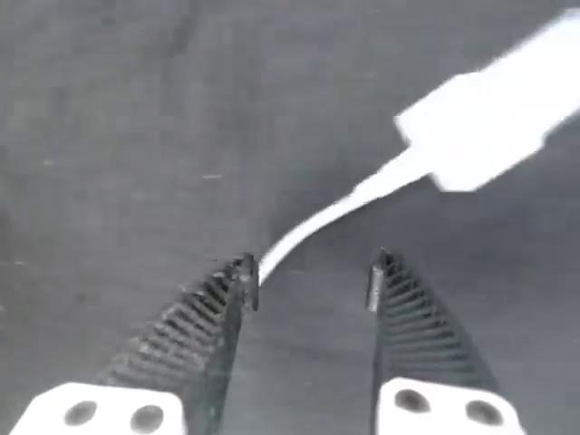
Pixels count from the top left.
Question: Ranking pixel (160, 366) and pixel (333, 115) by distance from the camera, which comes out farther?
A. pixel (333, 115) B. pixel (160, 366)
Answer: A

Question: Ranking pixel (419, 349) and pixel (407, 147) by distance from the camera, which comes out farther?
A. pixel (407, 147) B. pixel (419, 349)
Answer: A

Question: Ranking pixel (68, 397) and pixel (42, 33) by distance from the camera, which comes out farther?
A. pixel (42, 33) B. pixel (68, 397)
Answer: A

